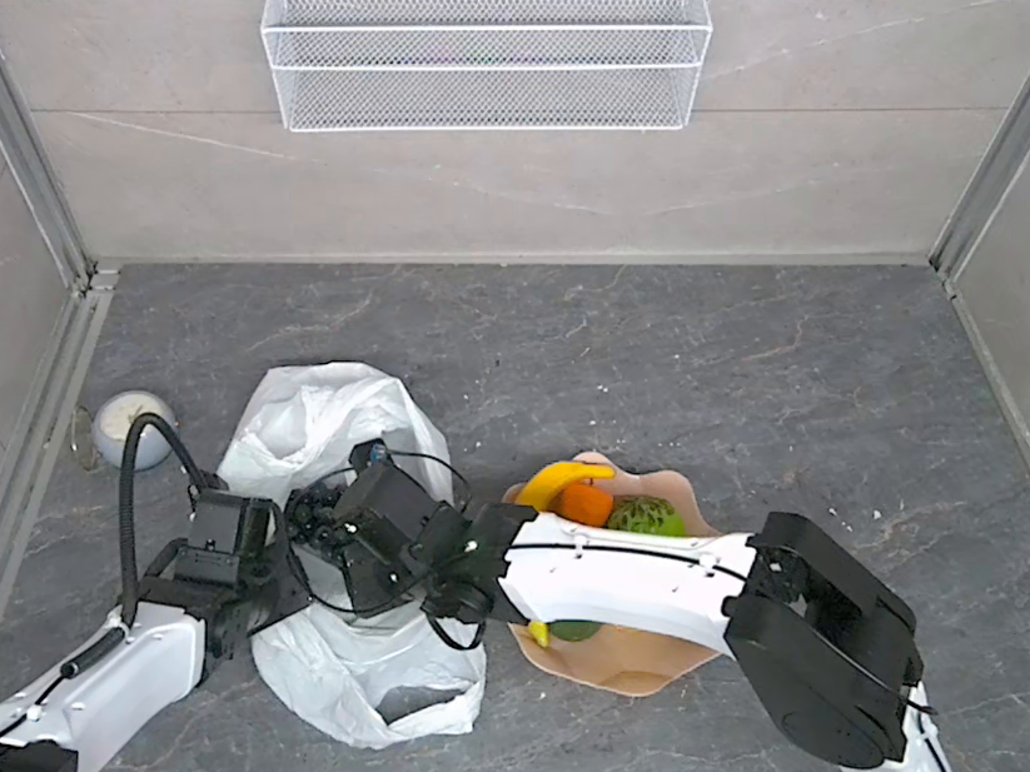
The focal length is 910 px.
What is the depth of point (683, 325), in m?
1.163
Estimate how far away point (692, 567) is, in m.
0.553
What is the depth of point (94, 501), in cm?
101.4
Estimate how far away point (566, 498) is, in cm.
93.0
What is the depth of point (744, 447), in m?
1.047
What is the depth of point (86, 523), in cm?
99.0
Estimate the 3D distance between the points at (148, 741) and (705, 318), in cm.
79.1
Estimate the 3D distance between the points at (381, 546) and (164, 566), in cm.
17.1
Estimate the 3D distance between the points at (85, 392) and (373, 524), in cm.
56.6
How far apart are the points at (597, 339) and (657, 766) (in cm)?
50.7
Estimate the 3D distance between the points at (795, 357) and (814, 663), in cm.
68.7
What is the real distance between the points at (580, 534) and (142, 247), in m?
0.856
